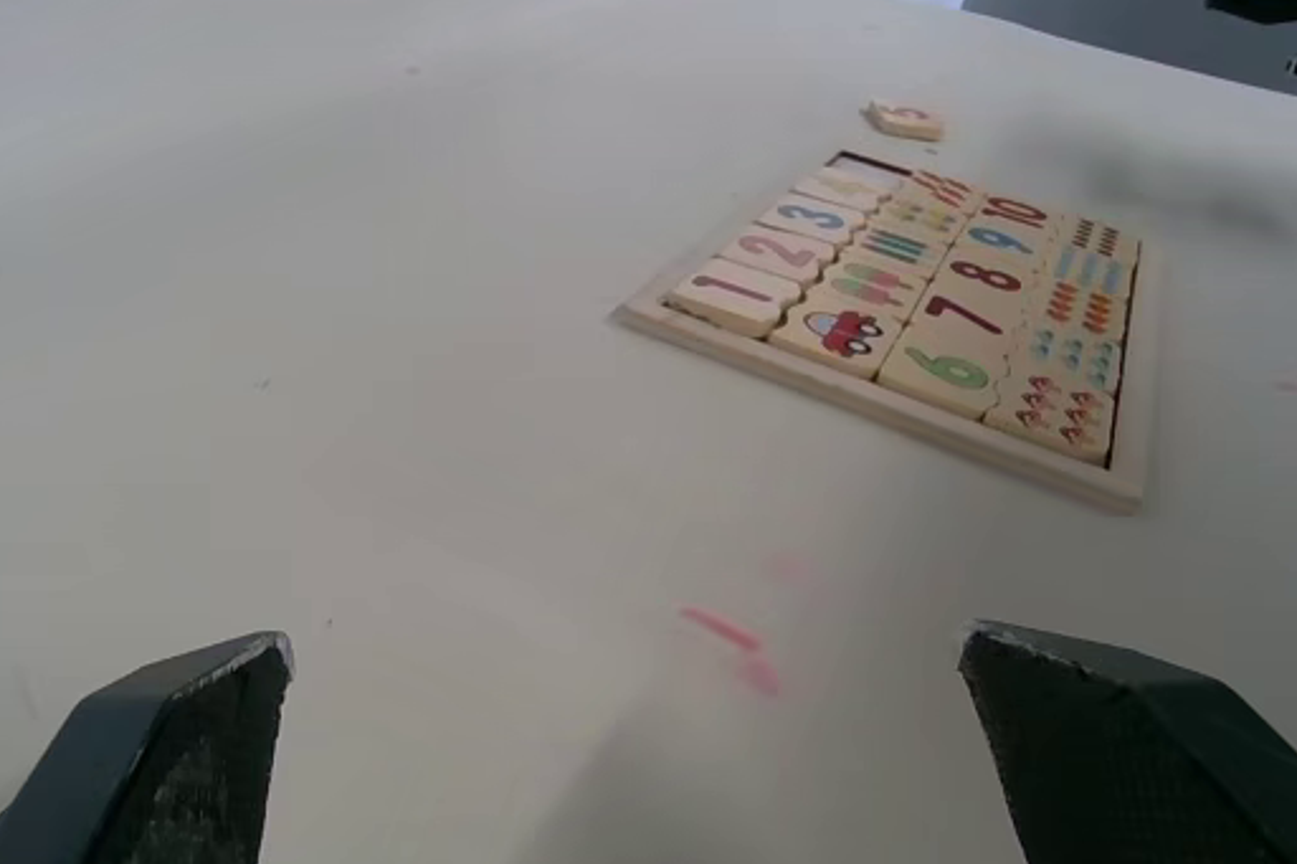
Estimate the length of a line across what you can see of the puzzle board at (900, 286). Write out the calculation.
True size: about 12.7 cm
Opposite edges: (734, 223), (1153, 382)
Size in pixels = sqrt((1153 - 734)^2 + (382 - 223)^2) = 448 px
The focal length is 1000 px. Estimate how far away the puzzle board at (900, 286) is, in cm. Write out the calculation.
Depth = focal length * true size / size in pixels = 1000 * 12.7 / 448 = 28.3 cm
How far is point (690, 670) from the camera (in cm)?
16.3
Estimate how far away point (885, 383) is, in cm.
24.4
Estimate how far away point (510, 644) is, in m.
0.16
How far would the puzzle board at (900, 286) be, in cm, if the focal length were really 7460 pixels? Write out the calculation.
Depth = focal length * true size / size in pixels = 7460 * 12.7 / 448 = 211.5 cm
